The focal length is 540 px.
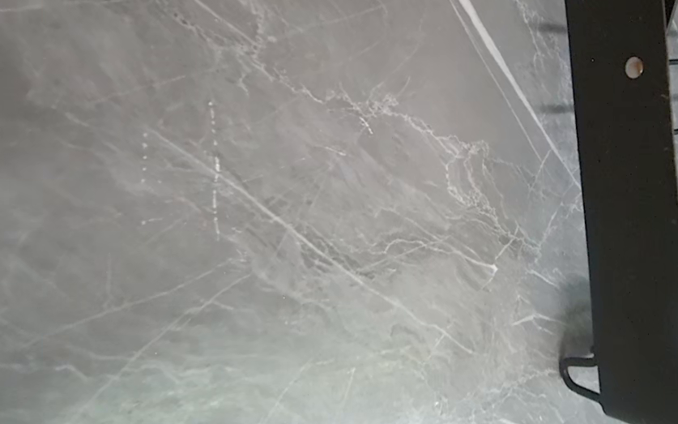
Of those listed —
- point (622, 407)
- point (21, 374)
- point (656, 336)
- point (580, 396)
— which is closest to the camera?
point (21, 374)

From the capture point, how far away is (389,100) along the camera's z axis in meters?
0.22

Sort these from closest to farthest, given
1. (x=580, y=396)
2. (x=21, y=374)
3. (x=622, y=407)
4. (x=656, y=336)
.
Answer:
(x=21, y=374), (x=656, y=336), (x=622, y=407), (x=580, y=396)

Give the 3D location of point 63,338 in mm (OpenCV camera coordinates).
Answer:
(-72, 32, 184)

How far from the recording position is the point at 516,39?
245 millimetres

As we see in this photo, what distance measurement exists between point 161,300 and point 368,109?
92mm

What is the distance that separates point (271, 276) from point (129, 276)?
0.04m

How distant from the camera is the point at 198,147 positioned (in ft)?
0.64

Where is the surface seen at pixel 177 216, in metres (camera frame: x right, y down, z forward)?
(-0.047, 0.000, 0.193)

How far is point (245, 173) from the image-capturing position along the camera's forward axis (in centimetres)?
20.0

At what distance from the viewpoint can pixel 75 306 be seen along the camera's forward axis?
184 millimetres

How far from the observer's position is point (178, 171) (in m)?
0.19

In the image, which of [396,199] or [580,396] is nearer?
[396,199]

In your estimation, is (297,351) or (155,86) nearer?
(155,86)

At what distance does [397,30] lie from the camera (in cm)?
21.9

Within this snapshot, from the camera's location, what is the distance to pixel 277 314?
207 millimetres

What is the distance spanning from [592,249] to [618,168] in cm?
3.8

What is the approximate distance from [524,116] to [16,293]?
0.639 feet

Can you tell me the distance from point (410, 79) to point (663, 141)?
105 millimetres

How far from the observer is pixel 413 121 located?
224mm

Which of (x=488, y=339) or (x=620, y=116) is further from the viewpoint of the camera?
(x=488, y=339)

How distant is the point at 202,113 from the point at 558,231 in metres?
0.17

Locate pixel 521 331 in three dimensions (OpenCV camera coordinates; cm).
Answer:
(8.8, 5.4, 25.3)
